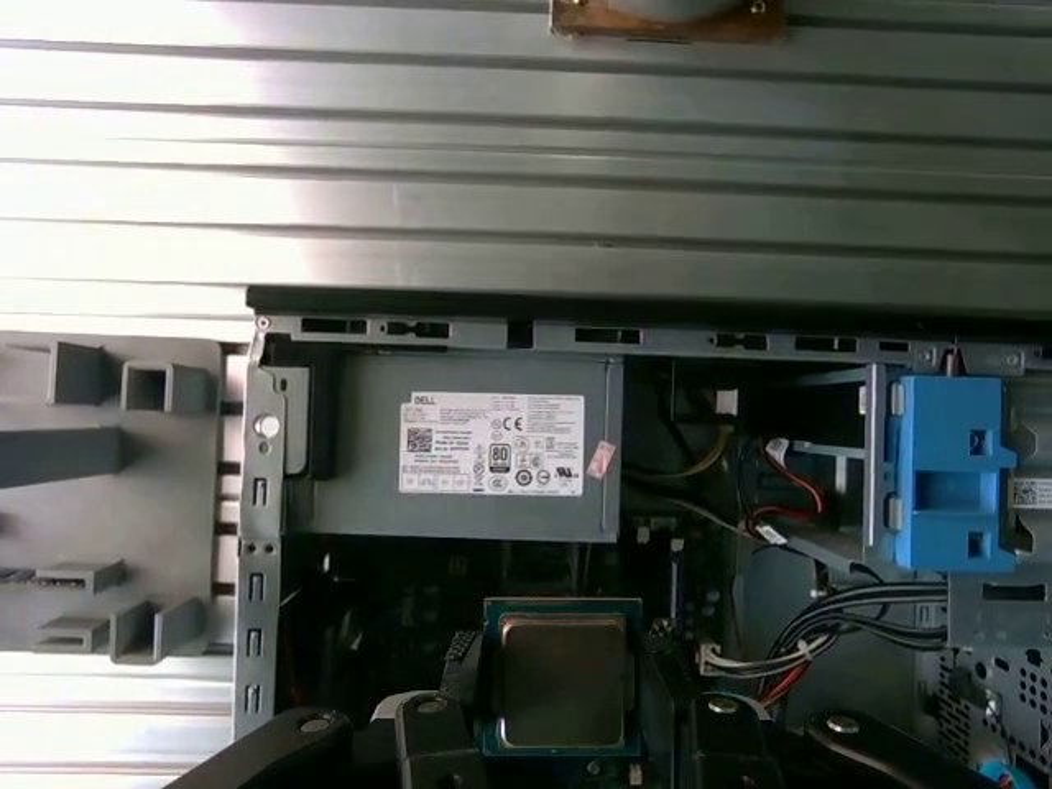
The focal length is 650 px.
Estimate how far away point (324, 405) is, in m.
0.268
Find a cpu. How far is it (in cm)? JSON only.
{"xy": [562, 678], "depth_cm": 15.1}
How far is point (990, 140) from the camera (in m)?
0.446
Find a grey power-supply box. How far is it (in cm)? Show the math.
Position in the image: (452, 449)
Edges: (335, 441), (615, 450)
Span in the image = sqrt((615 - 335)^2 + (450 - 441)^2) = 280 px
Real span: about 11.8 cm
Distance from the camera = focal length * real span / span in the image = 650 * 11.8 / 280 = 27.4 cm
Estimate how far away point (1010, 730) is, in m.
0.369
